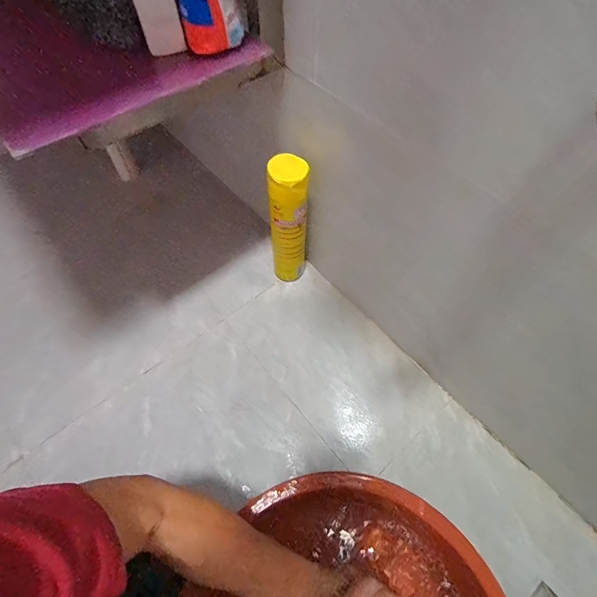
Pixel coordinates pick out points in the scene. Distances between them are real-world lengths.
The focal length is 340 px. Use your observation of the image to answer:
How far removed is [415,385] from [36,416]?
679 millimetres

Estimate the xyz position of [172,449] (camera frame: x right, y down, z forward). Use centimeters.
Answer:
(-20.9, 25.0, 55.8)

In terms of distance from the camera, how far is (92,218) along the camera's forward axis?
0.768 meters

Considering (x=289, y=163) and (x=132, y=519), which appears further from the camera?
(x=289, y=163)

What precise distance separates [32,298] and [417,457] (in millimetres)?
813

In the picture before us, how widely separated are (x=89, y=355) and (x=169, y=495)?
0.464m

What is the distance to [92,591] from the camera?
0.204 meters

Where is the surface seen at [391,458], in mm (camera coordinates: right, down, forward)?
(155, 265, 559)

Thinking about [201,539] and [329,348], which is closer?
[201,539]

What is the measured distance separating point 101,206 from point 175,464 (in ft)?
1.939

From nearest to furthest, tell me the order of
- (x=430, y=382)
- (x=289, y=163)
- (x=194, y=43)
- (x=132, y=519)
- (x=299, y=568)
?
(x=132, y=519) → (x=299, y=568) → (x=194, y=43) → (x=289, y=163) → (x=430, y=382)

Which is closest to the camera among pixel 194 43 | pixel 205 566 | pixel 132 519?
pixel 132 519

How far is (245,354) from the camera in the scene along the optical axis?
2.145 feet

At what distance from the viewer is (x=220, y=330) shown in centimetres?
67.2

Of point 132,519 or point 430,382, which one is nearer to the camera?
point 132,519

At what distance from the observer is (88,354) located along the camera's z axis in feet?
2.181

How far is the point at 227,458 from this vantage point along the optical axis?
1.818 ft

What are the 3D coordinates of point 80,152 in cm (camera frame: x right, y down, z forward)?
(-48.6, -32.7, 75.3)

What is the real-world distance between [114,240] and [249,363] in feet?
1.444

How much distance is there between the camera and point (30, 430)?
0.589 metres

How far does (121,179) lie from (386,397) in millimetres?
774

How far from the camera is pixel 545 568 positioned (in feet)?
1.635

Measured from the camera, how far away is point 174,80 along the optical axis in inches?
14.53
